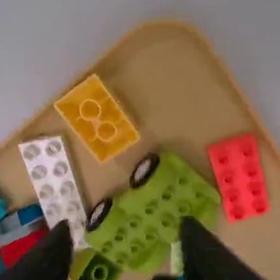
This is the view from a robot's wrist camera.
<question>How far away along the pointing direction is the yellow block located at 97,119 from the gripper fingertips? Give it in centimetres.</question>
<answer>8.0 centimetres</answer>
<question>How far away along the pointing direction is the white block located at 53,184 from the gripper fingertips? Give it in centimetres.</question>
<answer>8.7 centimetres</answer>
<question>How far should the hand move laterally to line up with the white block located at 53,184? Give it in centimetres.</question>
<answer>Left 5.5 centimetres</answer>
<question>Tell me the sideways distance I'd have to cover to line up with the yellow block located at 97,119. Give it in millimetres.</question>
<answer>Left 19 millimetres</answer>
